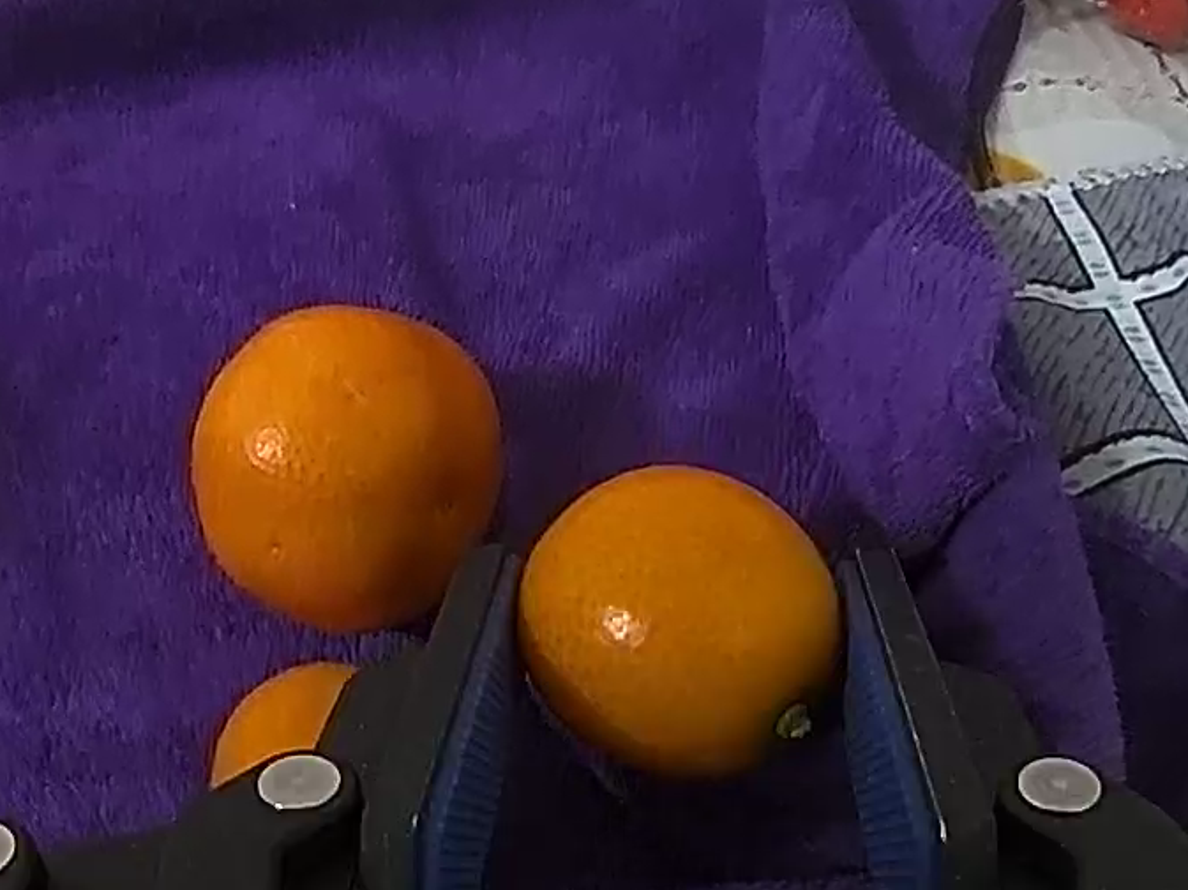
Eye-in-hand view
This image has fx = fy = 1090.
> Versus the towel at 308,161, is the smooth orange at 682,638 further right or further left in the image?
right
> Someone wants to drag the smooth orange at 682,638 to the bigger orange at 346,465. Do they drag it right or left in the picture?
left
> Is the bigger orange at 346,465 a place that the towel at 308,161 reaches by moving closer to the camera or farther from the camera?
closer
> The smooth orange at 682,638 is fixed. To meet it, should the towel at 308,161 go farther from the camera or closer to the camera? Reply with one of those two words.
closer
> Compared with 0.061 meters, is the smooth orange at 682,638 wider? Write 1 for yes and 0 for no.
0
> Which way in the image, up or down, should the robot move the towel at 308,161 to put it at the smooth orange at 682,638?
down
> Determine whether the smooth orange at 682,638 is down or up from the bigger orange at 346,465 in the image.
down
